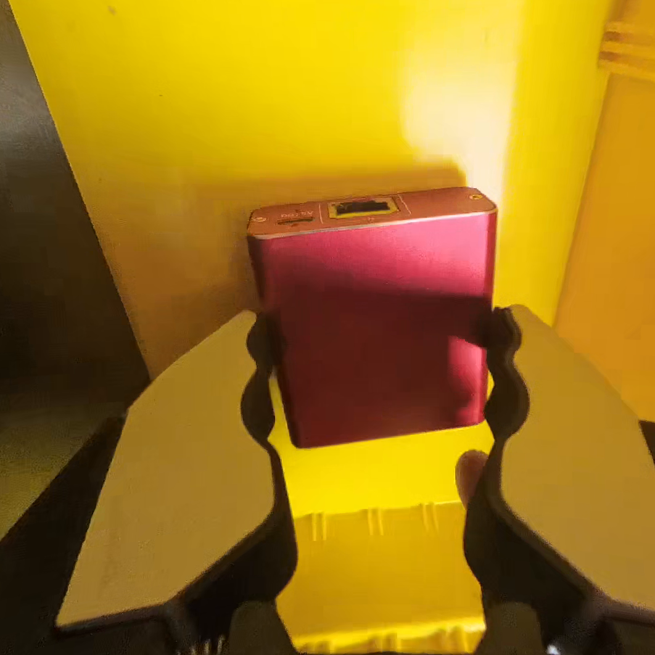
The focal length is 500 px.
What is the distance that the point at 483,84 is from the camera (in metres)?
0.118

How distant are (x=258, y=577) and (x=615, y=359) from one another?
105mm

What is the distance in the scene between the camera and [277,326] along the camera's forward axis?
4.92 inches

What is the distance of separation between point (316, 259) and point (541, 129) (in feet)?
0.219

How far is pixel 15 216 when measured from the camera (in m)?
0.124

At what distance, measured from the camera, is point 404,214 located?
11.6cm

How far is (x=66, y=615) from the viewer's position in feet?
0.207

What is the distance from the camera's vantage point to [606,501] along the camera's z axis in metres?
0.069

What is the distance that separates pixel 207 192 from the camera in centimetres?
13.2

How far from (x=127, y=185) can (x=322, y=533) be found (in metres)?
0.145

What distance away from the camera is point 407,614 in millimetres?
171

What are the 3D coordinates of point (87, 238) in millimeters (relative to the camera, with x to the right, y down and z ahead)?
(-59, -22, 135)

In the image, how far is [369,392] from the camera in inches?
5.26

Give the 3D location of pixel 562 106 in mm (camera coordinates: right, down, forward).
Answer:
(59, -55, 120)

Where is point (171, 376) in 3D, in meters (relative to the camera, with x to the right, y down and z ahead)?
(-0.031, 0.010, 0.105)
